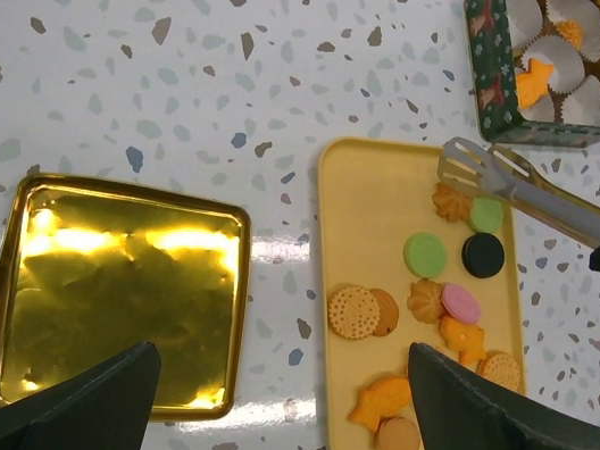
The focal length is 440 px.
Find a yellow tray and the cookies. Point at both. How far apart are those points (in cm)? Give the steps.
Yellow tray: at (368, 216), depth ≈ 42.0 cm
Cookies: at (426, 253), depth ≈ 43.0 cm
Offset in the image plane ≈ 6.8 cm
Depth offset = 43.0 − 42.0 = 1.0 cm
Straight-line distance = √(offset in the image plane² + depth offset²) = √(6.8² + 1.0²) = 6.9 cm
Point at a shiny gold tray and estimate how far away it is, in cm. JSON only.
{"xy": [117, 296], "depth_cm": 34.1}
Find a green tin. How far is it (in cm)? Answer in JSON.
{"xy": [486, 80], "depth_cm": 46.1}
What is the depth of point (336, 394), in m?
0.392
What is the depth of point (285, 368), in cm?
38.2
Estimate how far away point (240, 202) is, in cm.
38.2
